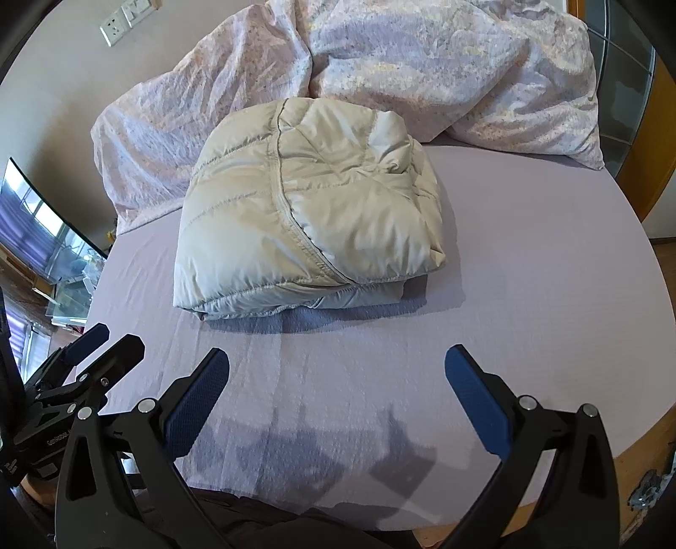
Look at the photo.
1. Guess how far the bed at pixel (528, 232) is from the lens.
0.286m
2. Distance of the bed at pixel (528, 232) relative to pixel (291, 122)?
0.340m
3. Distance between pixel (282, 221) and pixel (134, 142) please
0.472m
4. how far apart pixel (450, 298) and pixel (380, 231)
0.126m
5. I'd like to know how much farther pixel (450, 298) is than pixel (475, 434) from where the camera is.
0.074m
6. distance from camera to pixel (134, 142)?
0.369m
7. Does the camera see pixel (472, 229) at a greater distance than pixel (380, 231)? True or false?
true
